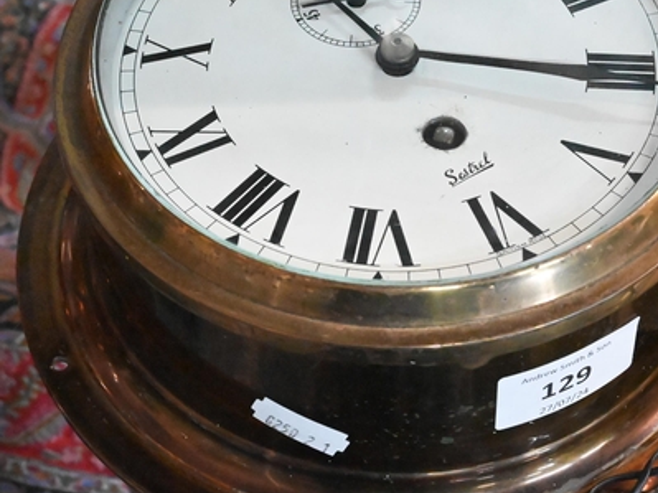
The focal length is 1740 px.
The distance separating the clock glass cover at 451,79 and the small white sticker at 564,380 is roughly 9 cm.
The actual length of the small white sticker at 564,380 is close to 4 cm.
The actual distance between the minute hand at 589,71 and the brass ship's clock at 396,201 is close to 7 cm.
